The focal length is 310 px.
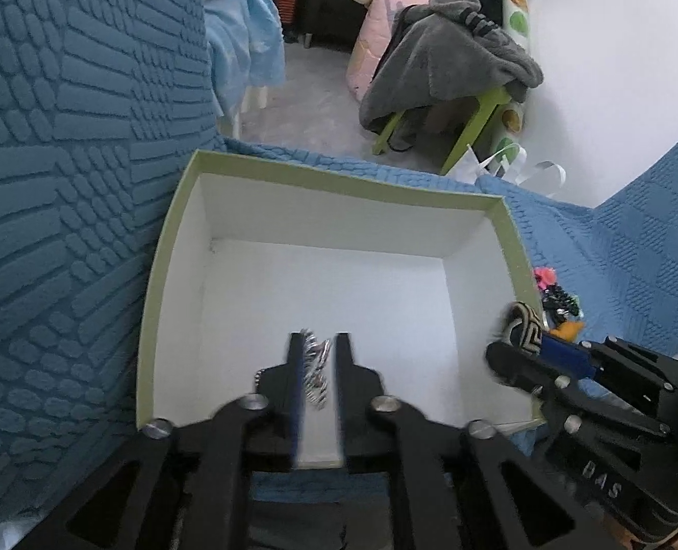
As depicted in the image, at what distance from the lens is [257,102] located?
76.7cm

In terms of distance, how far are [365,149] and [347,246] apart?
0.807m

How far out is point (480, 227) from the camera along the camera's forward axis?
253 millimetres

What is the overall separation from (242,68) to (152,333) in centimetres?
41.4

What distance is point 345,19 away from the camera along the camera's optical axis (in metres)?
1.100

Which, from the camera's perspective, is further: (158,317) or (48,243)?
(158,317)

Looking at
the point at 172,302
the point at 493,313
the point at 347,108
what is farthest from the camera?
the point at 347,108

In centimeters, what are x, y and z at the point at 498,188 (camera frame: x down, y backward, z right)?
(-12.4, -41.0, 23.7)

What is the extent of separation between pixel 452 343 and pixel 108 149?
302 mm

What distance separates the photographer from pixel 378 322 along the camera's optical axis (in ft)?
0.900

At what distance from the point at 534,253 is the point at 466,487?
1.375 ft

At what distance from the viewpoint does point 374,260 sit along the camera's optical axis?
0.299 metres

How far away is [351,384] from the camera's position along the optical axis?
8.7 centimetres

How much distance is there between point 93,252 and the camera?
0.342 ft

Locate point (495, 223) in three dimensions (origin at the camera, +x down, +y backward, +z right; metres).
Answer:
(-0.042, -0.236, 0.131)

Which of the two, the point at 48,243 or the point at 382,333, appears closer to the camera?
the point at 48,243

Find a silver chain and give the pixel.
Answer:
(317,375)

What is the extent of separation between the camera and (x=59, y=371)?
3.00 inches
